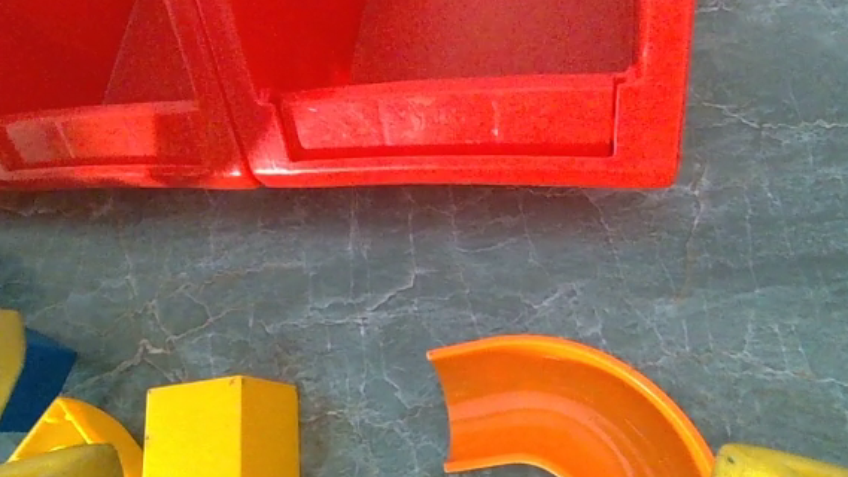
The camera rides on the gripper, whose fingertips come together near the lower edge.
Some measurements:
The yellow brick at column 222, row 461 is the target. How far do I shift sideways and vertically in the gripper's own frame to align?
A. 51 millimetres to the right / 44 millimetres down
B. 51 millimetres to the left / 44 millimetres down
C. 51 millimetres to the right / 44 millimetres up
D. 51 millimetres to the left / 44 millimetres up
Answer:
B
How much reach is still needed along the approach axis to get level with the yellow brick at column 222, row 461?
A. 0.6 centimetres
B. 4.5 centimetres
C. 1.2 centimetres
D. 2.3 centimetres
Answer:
B
